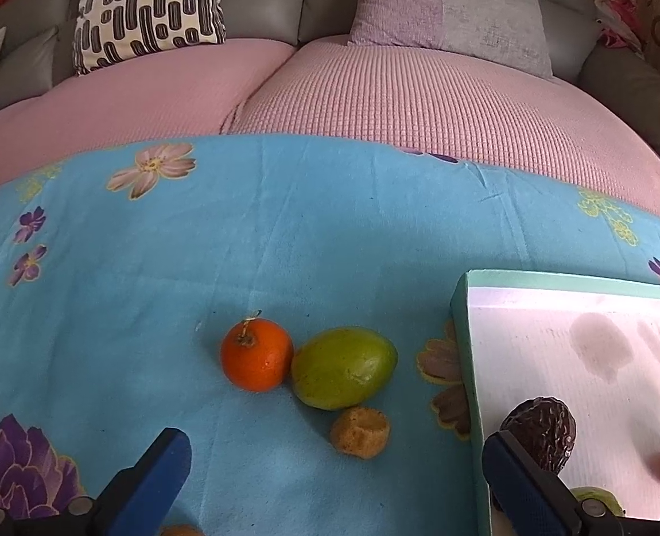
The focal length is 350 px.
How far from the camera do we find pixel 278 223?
0.238 metres

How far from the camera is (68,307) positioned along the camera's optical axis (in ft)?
0.636

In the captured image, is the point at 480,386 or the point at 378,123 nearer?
the point at 480,386

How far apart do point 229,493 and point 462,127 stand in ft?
1.302

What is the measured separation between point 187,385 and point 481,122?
0.398m

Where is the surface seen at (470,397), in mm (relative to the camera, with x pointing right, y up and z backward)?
(64, -57, -143)

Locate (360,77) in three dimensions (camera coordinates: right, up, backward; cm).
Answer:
(4.0, 26.3, -43.0)

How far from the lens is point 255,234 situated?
0.232m

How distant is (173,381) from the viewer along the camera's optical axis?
0.166m

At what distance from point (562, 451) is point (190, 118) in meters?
0.490

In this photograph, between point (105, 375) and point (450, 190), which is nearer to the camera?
point (105, 375)

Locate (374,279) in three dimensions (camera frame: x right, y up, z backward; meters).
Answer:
(0.027, -0.007, -0.211)

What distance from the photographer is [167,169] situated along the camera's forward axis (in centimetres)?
28.5

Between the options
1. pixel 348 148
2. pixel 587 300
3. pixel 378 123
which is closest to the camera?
pixel 587 300

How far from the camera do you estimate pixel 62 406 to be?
150 mm

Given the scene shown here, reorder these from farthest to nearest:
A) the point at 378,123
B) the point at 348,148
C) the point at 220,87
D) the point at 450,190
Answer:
1. the point at 220,87
2. the point at 378,123
3. the point at 348,148
4. the point at 450,190

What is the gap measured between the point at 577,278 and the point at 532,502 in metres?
0.161

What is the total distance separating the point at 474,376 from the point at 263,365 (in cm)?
9.4

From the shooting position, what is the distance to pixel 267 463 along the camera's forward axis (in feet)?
0.462

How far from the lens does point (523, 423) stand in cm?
12.5

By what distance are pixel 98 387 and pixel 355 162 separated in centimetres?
24.9

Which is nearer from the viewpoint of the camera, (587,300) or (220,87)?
(587,300)

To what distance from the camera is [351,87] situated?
406 mm
